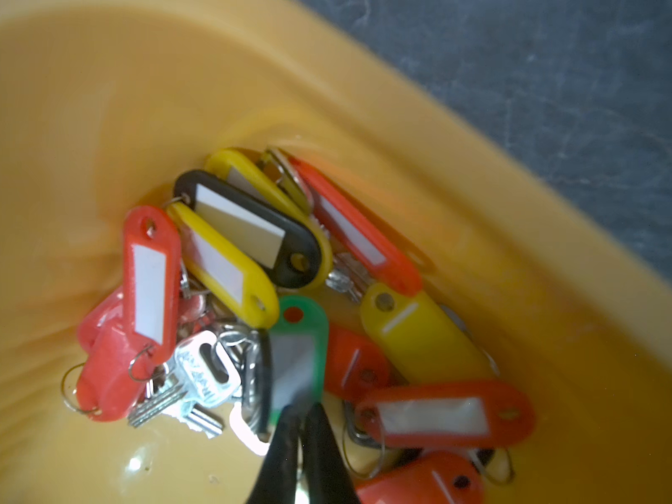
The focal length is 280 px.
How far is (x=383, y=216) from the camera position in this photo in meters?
0.088

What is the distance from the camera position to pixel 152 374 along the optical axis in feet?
0.306

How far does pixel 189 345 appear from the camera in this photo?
0.091 metres

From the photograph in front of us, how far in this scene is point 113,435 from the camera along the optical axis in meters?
0.106

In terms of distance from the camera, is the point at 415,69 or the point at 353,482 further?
the point at 415,69

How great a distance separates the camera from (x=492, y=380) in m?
0.081

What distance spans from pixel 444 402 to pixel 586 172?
77 mm

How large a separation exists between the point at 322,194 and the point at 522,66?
6.9 cm

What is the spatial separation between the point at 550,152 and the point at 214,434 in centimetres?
14.6

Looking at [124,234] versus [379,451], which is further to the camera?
[379,451]

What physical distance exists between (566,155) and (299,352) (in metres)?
0.098

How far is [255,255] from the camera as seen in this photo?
8.2 cm

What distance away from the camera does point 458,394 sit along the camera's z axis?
0.080 metres

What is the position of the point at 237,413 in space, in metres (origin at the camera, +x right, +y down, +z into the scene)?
(-0.038, 0.057, 0.103)

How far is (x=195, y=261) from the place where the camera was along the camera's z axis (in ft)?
0.267

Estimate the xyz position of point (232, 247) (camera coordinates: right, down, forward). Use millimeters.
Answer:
(-31, -1, 79)

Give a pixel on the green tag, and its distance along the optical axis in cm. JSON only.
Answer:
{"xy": [296, 345], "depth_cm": 8.4}
